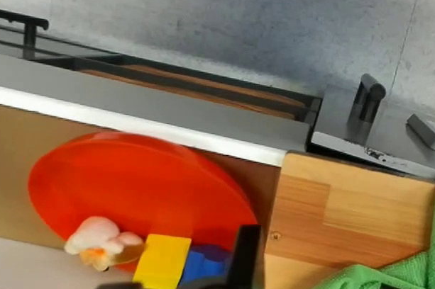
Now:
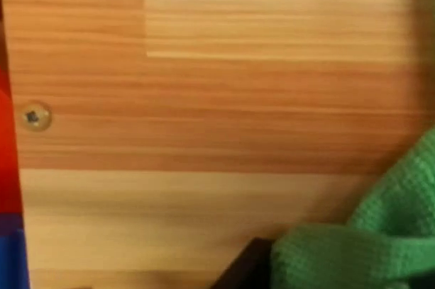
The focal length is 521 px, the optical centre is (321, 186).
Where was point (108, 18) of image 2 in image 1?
[312, 208]
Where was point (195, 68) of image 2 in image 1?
[339, 231]
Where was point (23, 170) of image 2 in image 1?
[266, 253]
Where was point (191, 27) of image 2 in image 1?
[342, 217]
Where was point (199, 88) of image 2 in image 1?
[339, 238]
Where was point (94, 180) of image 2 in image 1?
[290, 263]
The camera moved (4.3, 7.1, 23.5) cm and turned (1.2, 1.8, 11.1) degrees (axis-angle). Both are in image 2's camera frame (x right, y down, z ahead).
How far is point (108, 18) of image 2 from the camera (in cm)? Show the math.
Match in image 1: (312, 208)
Lens distortion: small
Without the rotation = (312, 208) rotated by (-1.2, -1.8, -11.1) degrees = (301, 222)
Shift in y = 222 − 18 = 204 px
Pixels from centre = 222 − 186 = 36 px
Depth = (focal length × move down − pixels from centre × move ahead) / shift = (521 × 7.1 − 36 × 23.5) / 204 = (3699.1 − 846) / 204 = 2853.1 / 204 = 14.0 cm
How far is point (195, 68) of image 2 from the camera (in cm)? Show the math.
Match in image 1: (339, 231)
Lens distortion: small
Without the rotation = (339, 231) rotated by (-1.2, -1.8, -11.1) degrees = (332, 239)
Shift in y = 239 − 68 = 171 px
Pixels from centre = 239 − 186 = 53 px
Depth = (focal length × move down − pixels from centre × move ahead) / shift = (521 × 7.1 − 53 × 23.5) / 171 = (3699.1 − 1245.5) / 171 = 2453.6 / 171 = 14.3 cm
